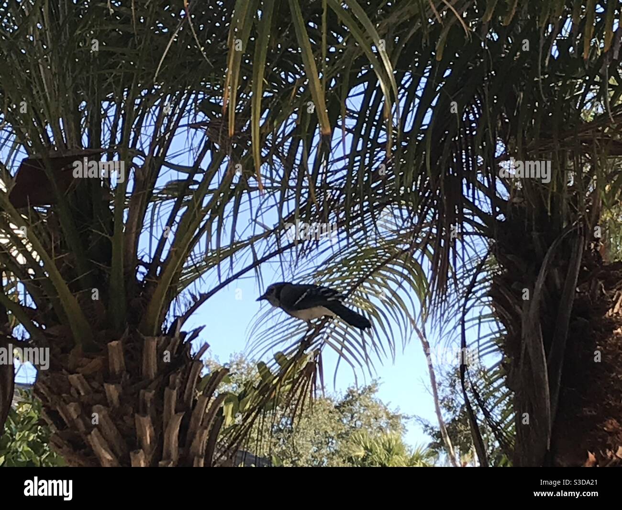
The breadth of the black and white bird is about 8 centimetres.
